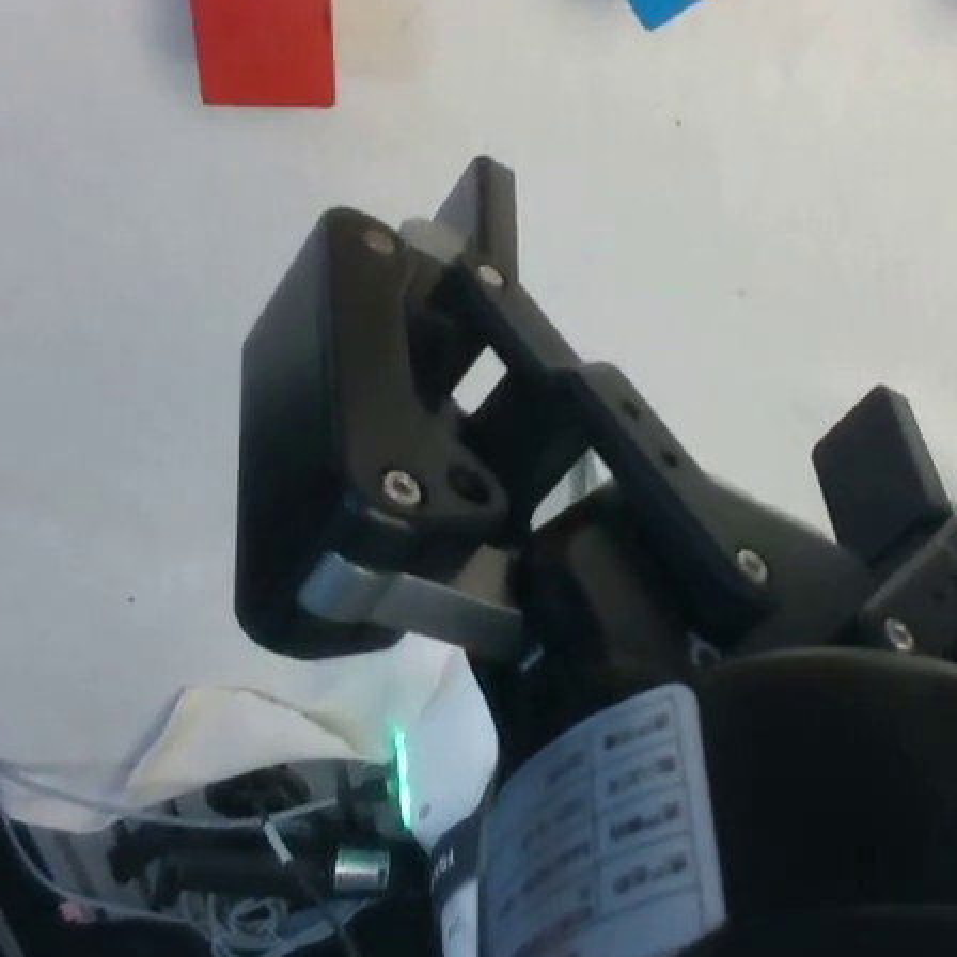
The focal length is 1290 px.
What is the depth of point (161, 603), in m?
0.761
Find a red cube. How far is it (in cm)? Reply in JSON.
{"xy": [263, 9], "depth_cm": 46.3}
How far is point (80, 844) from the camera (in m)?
0.934
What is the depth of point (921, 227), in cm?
62.1
